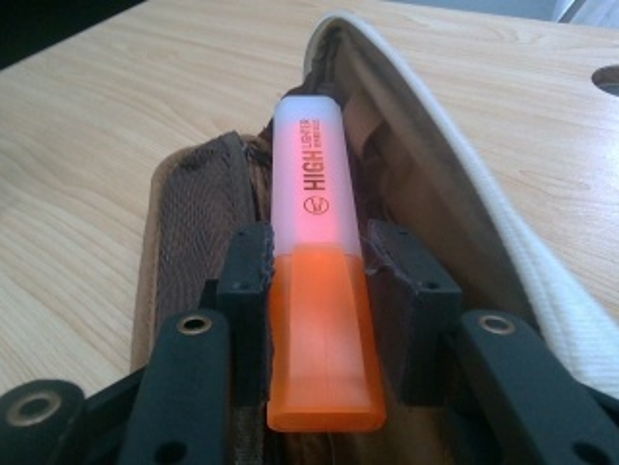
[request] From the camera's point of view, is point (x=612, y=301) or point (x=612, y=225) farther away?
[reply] point (x=612, y=225)
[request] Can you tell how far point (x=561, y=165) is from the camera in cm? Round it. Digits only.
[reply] 26
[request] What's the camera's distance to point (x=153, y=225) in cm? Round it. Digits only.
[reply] 20
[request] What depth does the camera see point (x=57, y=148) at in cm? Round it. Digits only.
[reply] 33
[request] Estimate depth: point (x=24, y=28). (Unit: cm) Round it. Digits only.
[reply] 50
